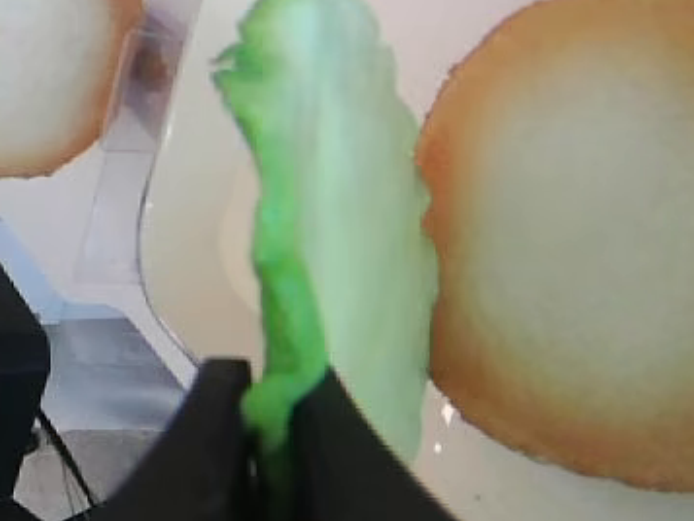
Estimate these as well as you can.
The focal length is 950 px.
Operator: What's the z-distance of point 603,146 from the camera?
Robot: 18.1 cm
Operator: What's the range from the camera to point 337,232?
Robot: 13.2 cm
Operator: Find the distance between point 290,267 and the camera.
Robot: 10.1 cm
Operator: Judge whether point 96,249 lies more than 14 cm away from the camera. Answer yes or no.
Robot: Yes
